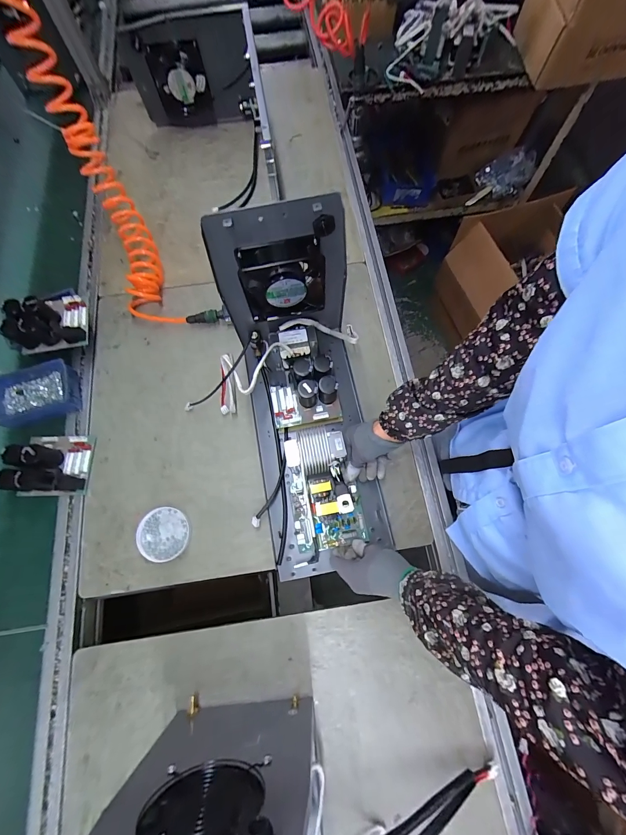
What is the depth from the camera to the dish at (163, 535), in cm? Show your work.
Edges: (163, 506), (163, 563)
Actual span across the line of sight ≈ 9.9 cm
Span in the image = 563 − 506 = 57 px
Focal length ≈ 330 px
Depth = focal length × actual span ÷ span in the image = 330 × 9.9 ÷ 57 = 57.3 cm
